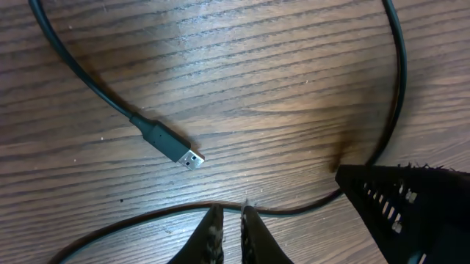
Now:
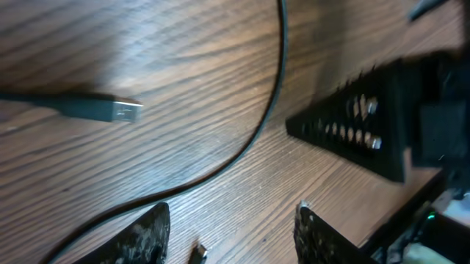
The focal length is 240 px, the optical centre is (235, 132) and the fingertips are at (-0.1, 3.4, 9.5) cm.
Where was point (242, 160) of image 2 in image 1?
[277, 215]
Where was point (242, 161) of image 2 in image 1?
[277, 216]
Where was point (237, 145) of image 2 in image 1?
[277, 199]
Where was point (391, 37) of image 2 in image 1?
[454, 132]
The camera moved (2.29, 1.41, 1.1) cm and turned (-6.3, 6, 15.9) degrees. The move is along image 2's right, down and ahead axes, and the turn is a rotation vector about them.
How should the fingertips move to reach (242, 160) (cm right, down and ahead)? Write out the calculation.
Same point in image 1: (277, 215)
Lens distortion: small
Corrected for the turn = (277, 215) rotated by (6.3, -6, -15.9) degrees = (267, 175)
Parallax in x = 267 - 242 = 25 px
Pixels from centre = 267 - 235 = 32 px
Depth = (focal length * move right - pixels from centre * move ahead) / parallax = (240 * 2.29 - 32 * 1.1) / 25 = (549.6 - 35.2) / 25 = 514.4 / 25 = 20.6 cm
Right of the camera = (x - centre x) * depth / focal length = (242 - 235) * 20.6 / 240 = 0.6 cm
Down from the camera = (y - centre y) * depth / focal length = (160 - 132) * 20.6 / 240 = 2.4 cm
Offset = (right, down, depth) - fingertips = (0.6, 2.4, 20.6) - (-0.1, 3.4, 9.5) = (0.7, -1.0, 11.1) cm
Between the fingers? no
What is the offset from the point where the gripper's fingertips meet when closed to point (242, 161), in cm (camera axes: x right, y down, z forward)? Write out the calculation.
Same point in image 1: (277, 216)
Lens distortion: small
Corrected for the turn = (277, 216) rotated by (6.3, -6, -15.9) degrees = (268, 176)
Parallax in x = 268 - 242 = 26 px
Pixels from centre = 268 - 235 = 33 px
Depth = (focal length * move right - pixels from centre * move ahead) / parallax = (240 * 2.29 - 33 * 1.1) / 26 = (549.6 - 36.3) / 26 = 513.3 / 26 = 19.7 cm
Right of the camera = (x - centre x) * depth / focal length = (242 - 235) * 19.7 / 240 = 0.6 cm
Down from the camera = (y - centre y) * depth / focal length = (161 - 132) * 19.7 / 240 = 2.4 cm
Offset = (right, down, depth) - fingertips = (0.6, 2.4, 19.7) - (-0.1, 3.4, 9.5) = (0.7, -1.0, 10.2) cm
Between the fingers? no
